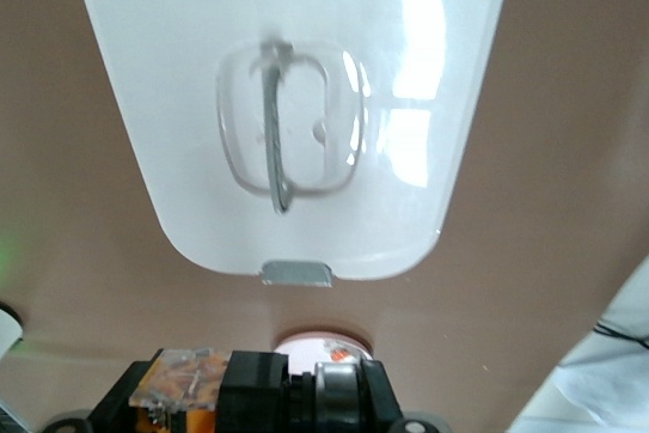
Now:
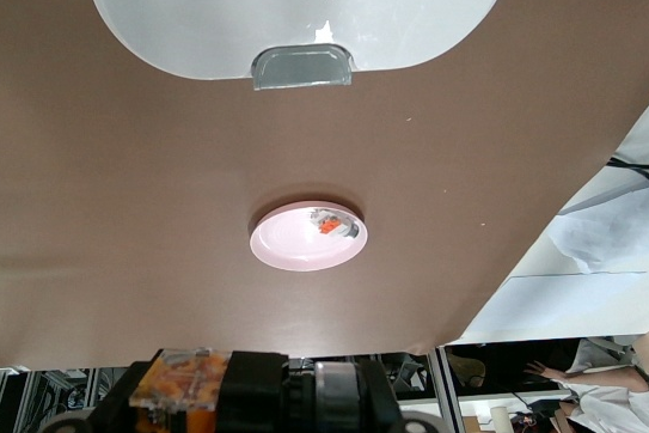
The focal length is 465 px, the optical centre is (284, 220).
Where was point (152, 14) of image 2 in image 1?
[197, 238]
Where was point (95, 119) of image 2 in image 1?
[155, 256]
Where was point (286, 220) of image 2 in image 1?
[302, 346]
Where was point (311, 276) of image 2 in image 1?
hidden
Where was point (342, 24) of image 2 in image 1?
[324, 252]
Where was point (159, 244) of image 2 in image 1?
hidden
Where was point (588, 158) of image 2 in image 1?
[576, 323]
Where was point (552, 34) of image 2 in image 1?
[522, 230]
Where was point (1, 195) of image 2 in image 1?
[75, 300]
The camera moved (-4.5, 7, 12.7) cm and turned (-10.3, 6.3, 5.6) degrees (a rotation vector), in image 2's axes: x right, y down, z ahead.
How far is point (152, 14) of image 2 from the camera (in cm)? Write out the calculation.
Same point in image 1: (197, 238)
Lens distortion: small
Without the rotation = (197, 238) rotated by (10.3, -6.3, -5.6) degrees = (140, 165)
Parallax in y = 165 - 14 = 151 px
Pixels from centre = 165 - 220 = -55 px
Depth = (focal length * move down - pixels from centre * move ahead) / parallax = (465 * 7 - (-55) * 12.7) / 151 = (3255 - (-698.5)) / 151 = 3953.5 / 151 = 26.2 cm
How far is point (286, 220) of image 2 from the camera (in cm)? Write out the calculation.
Same point in image 1: (302, 346)
Lens distortion: small
Without the rotation = (302, 346) rotated by (10.3, -6.3, -5.6) degrees = (259, 260)
Parallax in y = 260 - 220 = 40 px
Pixels from centre = 260 - 220 = 40 px
Depth = (focal length * move down - pixels from centre * move ahead) / parallax = (465 * 7 - 40 * 12.7) / 40 = (3255 - 508) / 40 = 2747 / 40 = 68.7 cm
